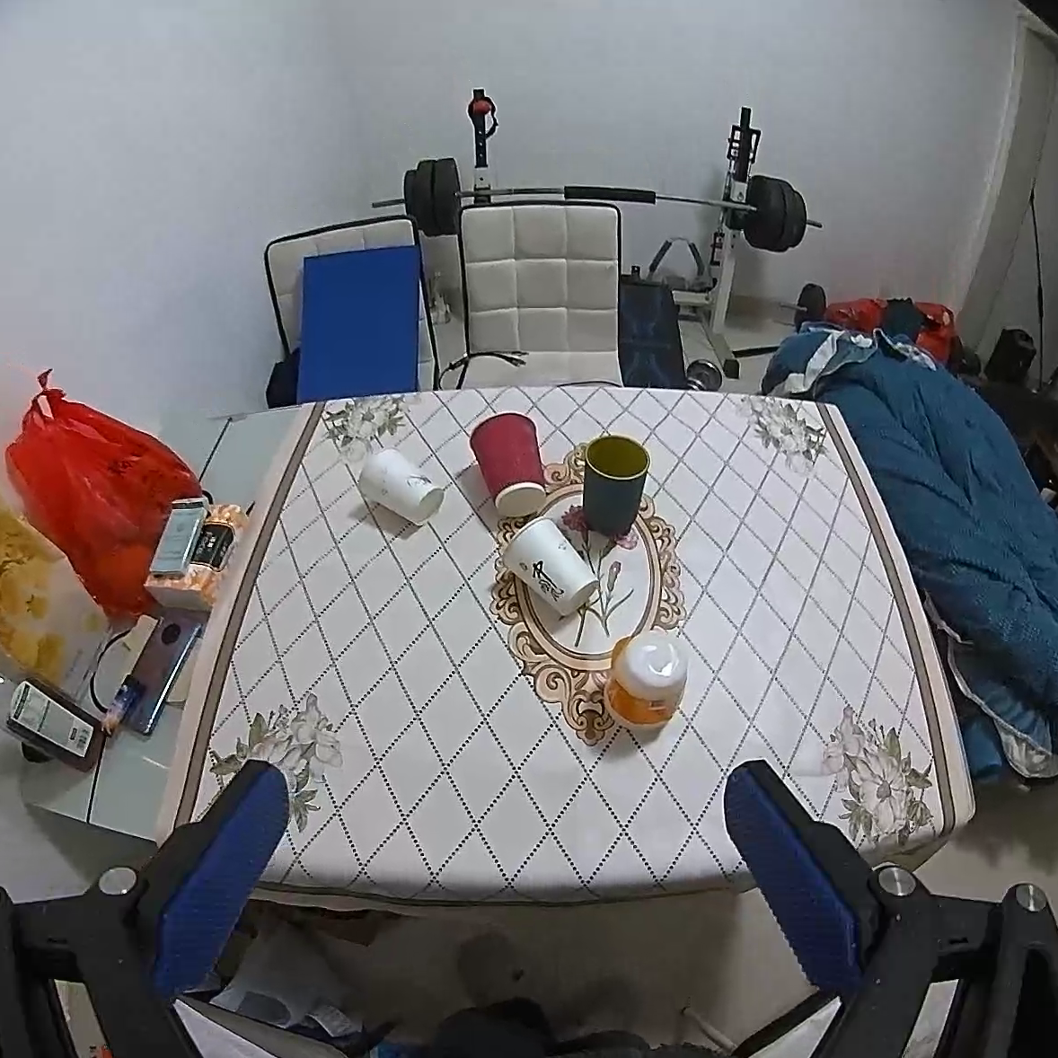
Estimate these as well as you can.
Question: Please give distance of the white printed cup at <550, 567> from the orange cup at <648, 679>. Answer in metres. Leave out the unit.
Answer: 0.167

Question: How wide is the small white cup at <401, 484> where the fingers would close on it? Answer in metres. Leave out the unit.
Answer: 0.066

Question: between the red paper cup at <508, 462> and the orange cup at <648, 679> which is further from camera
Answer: red paper cup

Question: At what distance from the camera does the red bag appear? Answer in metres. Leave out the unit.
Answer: 0.539

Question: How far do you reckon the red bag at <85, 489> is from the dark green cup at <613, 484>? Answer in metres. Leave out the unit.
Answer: 0.649

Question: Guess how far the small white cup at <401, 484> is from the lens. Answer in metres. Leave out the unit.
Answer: 0.645

